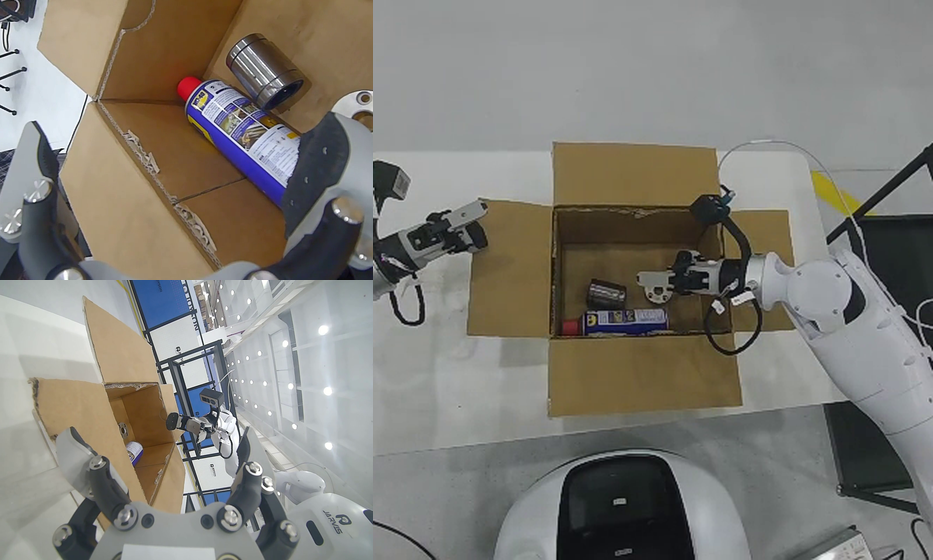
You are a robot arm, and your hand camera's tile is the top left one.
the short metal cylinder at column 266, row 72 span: 9.4cm.
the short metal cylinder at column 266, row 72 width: 5.2cm.
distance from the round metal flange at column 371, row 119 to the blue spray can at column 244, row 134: 11.3cm.
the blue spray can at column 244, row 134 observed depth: 25.8cm.
